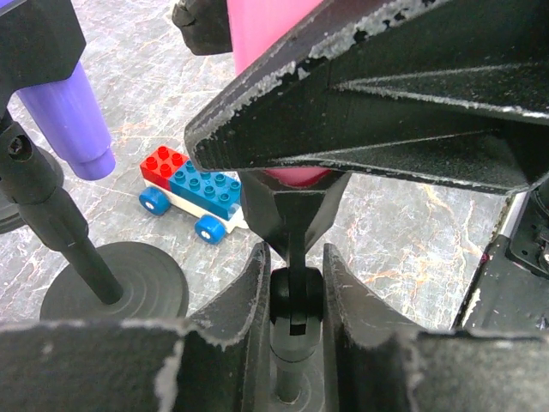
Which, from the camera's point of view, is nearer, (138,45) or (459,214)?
(459,214)

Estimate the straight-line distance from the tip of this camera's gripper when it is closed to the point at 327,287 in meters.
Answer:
0.050

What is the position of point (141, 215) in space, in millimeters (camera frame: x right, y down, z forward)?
(-127, 9, 370)

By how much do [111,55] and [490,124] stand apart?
55.5 centimetres

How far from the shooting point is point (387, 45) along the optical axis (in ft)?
0.198

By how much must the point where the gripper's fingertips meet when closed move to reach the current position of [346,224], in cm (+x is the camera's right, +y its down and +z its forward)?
(6.3, 0.0, 22.4)

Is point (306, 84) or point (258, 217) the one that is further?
point (258, 217)

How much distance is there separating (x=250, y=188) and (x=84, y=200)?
32.1cm

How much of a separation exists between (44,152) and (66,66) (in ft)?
0.875

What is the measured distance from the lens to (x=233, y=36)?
7.9 cm

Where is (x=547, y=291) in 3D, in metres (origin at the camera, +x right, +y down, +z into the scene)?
(0.262, 0.082, 0.331)

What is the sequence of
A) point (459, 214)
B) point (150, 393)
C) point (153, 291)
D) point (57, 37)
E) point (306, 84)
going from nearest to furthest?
point (150, 393), point (306, 84), point (57, 37), point (153, 291), point (459, 214)

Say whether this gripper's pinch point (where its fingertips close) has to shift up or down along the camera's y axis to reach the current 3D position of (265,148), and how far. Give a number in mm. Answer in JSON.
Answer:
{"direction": "up", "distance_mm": 32}

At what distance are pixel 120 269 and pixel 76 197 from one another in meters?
0.111

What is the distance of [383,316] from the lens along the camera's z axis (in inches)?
3.04

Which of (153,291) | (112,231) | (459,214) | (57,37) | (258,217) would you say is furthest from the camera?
(459,214)

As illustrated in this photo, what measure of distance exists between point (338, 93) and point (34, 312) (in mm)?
332

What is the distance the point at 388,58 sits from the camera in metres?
0.063

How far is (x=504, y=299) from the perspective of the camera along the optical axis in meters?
0.327

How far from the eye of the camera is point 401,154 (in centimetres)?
8.5

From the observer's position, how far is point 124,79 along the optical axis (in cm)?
49.6

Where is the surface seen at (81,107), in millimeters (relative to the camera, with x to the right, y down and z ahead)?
(-100, -51, 202)

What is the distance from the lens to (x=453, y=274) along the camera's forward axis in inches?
13.48

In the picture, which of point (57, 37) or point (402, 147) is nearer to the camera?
point (402, 147)

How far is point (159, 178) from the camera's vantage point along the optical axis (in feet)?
1.131

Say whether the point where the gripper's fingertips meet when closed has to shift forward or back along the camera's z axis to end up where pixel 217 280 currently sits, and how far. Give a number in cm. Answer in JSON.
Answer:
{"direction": "forward", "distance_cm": 18.3}

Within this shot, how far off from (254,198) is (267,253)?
0.025m
